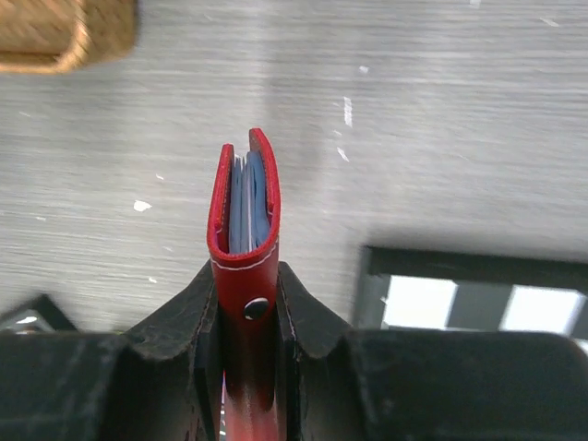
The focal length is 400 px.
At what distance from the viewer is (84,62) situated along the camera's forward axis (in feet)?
0.61

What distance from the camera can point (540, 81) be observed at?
0.23m

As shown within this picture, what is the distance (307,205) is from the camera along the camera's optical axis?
0.889 feet

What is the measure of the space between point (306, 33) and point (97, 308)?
26.4cm

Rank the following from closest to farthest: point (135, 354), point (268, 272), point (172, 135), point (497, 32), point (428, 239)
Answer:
point (135, 354)
point (268, 272)
point (497, 32)
point (172, 135)
point (428, 239)

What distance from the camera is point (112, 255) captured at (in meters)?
0.29

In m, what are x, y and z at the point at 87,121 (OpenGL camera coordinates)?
(-0.136, 0.065, -0.251)

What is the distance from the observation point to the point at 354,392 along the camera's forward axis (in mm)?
34

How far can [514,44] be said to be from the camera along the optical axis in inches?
8.89

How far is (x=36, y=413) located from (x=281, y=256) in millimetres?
260

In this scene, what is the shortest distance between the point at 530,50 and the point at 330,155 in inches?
4.72

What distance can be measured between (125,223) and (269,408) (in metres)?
0.21

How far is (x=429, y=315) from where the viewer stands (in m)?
0.26

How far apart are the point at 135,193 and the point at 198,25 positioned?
119 millimetres

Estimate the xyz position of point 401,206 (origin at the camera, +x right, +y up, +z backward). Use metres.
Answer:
(0.069, 0.009, -0.268)

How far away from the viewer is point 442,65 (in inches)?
9.10

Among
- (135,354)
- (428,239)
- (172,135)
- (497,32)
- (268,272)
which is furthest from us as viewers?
(428,239)

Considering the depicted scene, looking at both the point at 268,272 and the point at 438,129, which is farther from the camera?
the point at 438,129

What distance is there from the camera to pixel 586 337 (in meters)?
0.26

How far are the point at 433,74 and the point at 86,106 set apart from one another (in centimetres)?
21.4

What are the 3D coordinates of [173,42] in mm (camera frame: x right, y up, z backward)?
(-72, 105, -230)

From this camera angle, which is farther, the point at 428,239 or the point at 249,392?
the point at 428,239

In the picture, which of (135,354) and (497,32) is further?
(497,32)
